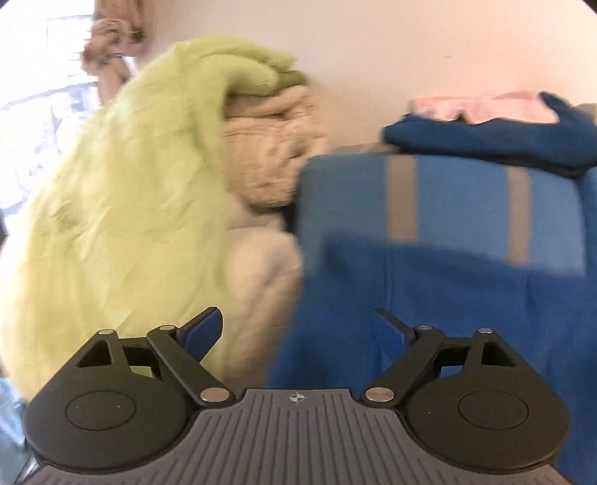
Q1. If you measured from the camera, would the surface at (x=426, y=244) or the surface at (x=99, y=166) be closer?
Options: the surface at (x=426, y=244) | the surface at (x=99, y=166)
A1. the surface at (x=99, y=166)

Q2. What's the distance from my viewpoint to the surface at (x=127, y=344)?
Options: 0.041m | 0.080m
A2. 0.080m

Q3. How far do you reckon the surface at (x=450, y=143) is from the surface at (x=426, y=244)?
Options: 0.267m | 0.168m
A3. 0.168m

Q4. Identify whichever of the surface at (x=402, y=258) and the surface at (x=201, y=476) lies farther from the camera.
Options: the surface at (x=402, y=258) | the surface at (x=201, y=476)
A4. the surface at (x=402, y=258)

